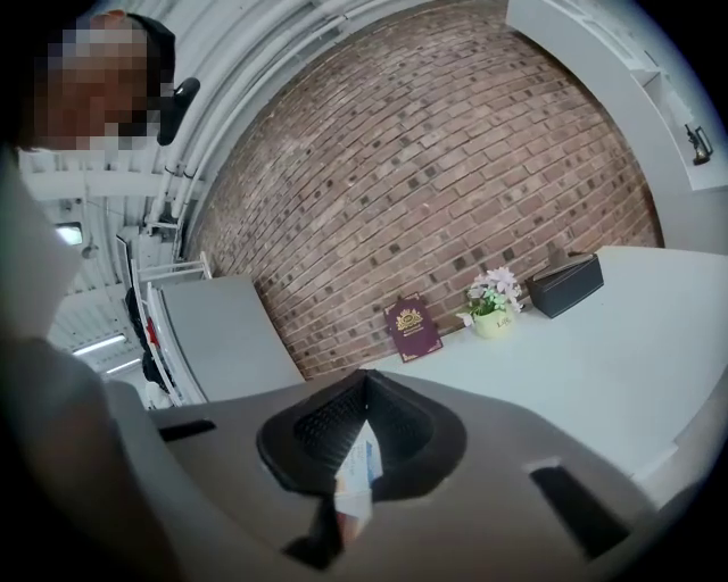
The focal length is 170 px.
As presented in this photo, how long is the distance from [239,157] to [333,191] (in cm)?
95.8

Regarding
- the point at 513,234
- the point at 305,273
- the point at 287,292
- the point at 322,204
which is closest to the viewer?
the point at 513,234

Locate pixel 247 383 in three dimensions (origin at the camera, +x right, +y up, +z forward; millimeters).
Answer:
(-542, -455, 632)

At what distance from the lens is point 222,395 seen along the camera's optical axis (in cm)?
51.6

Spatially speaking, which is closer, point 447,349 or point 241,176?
point 447,349

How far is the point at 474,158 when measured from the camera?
48.1cm

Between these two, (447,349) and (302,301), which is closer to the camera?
(447,349)

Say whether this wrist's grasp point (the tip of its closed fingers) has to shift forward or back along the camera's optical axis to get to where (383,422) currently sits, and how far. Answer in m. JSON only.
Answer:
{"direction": "back", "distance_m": 0.024}

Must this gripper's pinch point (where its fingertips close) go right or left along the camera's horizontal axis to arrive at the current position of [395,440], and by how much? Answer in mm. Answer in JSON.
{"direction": "right", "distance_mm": 23}

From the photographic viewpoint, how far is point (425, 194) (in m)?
0.576

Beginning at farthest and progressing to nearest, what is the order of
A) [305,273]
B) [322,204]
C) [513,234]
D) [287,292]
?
[287,292] > [305,273] > [322,204] > [513,234]

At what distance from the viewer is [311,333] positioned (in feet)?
2.944

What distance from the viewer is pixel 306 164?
726 millimetres

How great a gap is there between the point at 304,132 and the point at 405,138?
1.803 ft

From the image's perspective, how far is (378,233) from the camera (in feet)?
2.199

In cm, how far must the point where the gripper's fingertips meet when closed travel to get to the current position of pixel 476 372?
41.1

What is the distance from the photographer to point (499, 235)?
505 mm

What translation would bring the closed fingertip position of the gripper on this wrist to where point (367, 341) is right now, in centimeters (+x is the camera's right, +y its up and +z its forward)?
(1.8, -21.2, 66.8)

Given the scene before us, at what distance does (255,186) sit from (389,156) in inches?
33.12

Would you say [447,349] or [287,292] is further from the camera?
[287,292]

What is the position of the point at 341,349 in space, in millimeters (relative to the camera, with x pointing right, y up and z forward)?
(-121, -331, 838)

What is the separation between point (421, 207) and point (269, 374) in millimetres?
1030

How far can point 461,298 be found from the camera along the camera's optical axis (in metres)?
0.594

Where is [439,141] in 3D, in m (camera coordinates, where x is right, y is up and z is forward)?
(0.284, 0.549, 0.513)

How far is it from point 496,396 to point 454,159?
28.92 inches

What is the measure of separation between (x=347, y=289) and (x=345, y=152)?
24.32 inches

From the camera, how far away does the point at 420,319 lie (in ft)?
1.920
